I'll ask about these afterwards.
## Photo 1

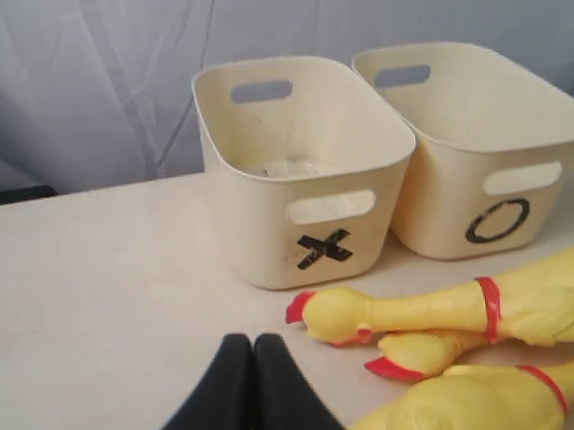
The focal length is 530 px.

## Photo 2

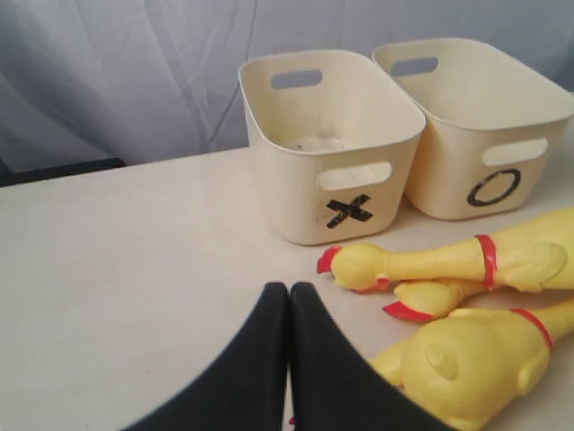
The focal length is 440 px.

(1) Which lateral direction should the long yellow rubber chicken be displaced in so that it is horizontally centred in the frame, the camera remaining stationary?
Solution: left
